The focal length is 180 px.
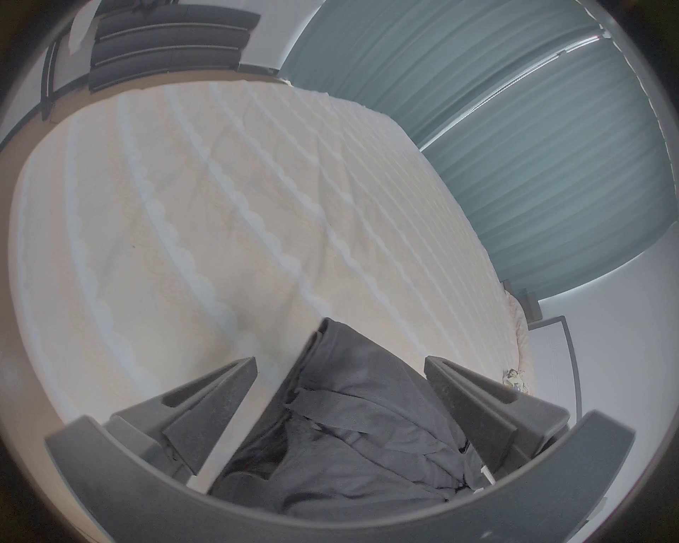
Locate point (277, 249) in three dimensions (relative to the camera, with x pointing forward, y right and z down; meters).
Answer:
(0.175, -0.061, -0.021)

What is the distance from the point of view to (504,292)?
1100 millimetres

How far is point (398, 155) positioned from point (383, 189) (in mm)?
345

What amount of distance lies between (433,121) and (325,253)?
59.02 inches

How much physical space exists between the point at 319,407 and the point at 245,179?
236mm

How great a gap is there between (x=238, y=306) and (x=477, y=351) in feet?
1.852

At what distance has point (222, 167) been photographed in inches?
6.60

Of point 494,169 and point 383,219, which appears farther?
point 494,169

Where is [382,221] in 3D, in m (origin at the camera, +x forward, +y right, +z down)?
(0.316, 0.077, -0.089)

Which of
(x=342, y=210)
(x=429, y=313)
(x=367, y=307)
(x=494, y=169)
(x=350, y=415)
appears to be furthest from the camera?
(x=494, y=169)

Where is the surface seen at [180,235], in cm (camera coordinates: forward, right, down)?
(12.3, -13.3, -3.0)

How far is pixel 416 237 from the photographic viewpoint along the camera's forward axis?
383 mm

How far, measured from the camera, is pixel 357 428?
5.17 inches

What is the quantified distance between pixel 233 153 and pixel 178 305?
0.609 feet

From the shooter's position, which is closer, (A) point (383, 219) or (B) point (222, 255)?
(B) point (222, 255)

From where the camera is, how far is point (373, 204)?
32.0 cm

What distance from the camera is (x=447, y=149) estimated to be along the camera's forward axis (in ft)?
3.514

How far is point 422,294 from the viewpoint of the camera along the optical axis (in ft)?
1.021

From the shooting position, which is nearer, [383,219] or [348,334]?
[348,334]

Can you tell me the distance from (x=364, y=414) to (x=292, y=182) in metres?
0.272

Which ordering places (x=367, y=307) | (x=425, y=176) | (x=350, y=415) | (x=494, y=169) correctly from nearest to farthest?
(x=350, y=415)
(x=367, y=307)
(x=425, y=176)
(x=494, y=169)

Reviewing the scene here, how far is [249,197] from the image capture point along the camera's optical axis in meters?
0.176

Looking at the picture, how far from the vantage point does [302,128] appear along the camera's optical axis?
0.289 m
